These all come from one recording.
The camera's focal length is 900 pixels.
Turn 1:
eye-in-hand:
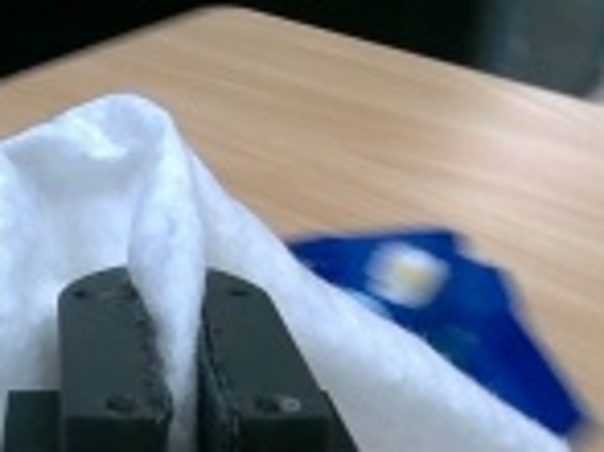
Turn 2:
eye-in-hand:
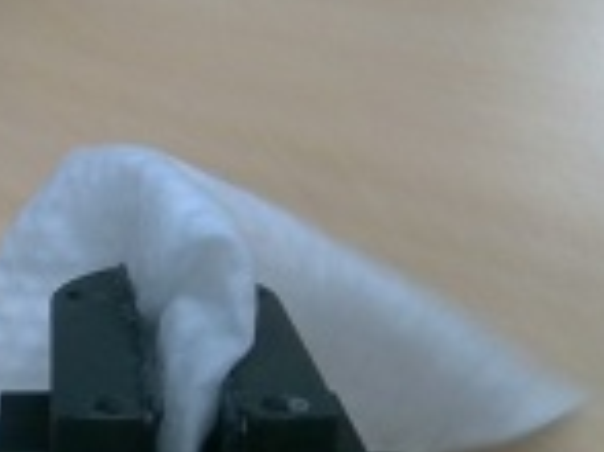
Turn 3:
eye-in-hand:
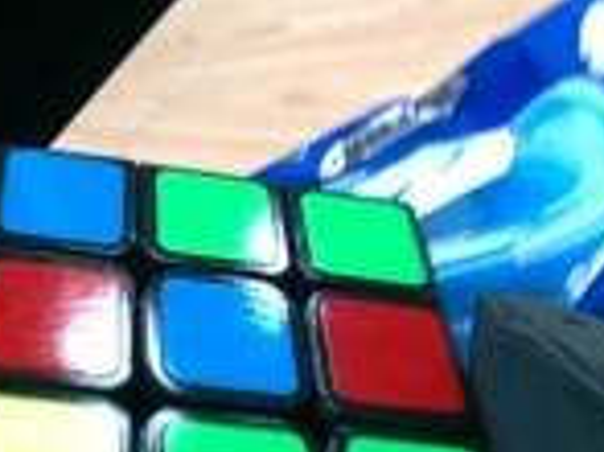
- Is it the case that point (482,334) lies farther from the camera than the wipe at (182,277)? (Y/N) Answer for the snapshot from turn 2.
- Y
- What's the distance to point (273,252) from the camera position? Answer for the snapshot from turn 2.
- 0.114 meters
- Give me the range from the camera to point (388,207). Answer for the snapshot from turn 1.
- 0.435 meters
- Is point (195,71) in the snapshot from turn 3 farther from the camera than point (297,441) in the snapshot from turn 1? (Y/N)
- Y
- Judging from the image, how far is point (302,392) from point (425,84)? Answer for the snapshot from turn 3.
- 0.271 meters
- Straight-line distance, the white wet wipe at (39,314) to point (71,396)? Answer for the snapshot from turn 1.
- 0.033 meters
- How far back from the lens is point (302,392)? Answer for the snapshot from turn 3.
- 0.110 meters
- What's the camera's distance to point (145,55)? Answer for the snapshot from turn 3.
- 0.529 meters
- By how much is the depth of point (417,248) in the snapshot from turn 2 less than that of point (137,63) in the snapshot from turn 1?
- 0.417 meters
